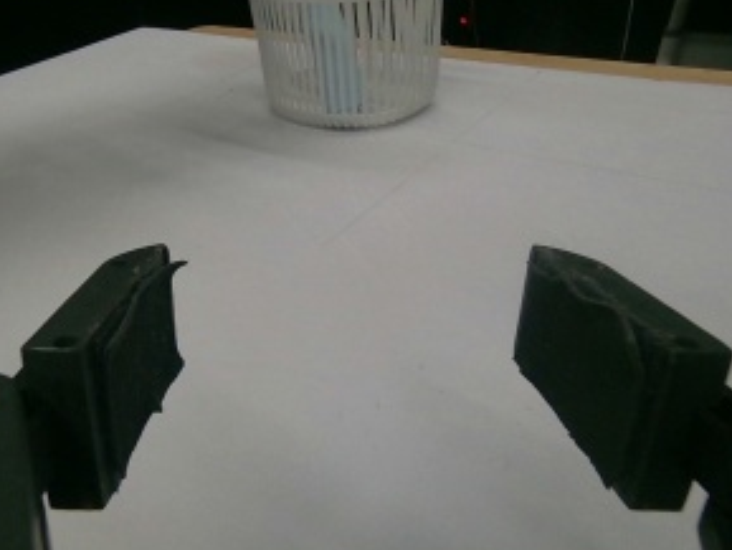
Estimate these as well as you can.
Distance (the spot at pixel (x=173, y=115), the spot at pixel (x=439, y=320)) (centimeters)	29.9
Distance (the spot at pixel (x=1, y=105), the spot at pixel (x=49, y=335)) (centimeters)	51.4
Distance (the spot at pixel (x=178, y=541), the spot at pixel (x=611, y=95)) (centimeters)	37.4
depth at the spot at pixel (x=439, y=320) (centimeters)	21.6
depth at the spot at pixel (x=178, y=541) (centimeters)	14.9
